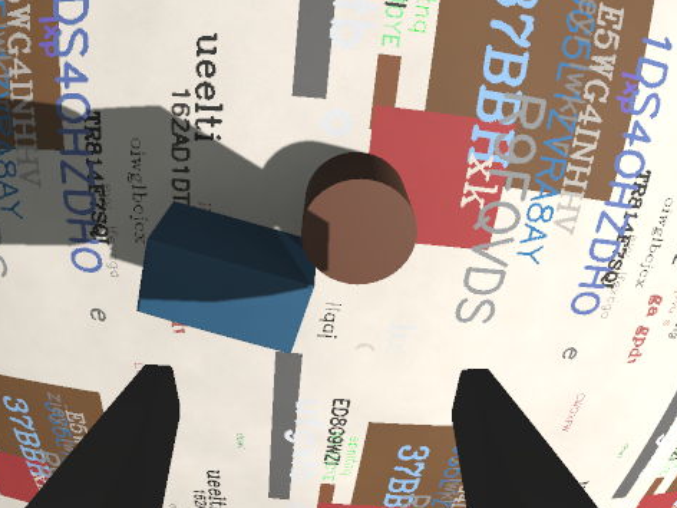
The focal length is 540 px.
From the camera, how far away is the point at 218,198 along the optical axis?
19.8cm

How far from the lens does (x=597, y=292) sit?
8.62 inches

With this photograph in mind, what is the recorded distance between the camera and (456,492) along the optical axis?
0.280 m

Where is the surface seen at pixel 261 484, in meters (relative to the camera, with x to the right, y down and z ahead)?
(-0.041, 0.127, 0.274)

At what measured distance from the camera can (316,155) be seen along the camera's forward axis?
191 millimetres

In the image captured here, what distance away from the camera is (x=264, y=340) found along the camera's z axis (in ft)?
0.604

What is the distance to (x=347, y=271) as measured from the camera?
7.04 inches

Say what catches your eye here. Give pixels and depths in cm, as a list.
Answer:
- block (227, 277): 17.2 cm
- cylinder (357, 220): 17.0 cm

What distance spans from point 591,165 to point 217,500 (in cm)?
26.0

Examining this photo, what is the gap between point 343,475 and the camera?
0.887 ft

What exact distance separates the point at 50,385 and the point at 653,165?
11.80 inches

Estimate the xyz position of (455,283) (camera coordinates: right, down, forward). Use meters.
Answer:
(0.048, 0.012, 0.216)

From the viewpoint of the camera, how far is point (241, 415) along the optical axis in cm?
24.9

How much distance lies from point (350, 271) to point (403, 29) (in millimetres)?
85

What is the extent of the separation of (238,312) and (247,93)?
0.076m
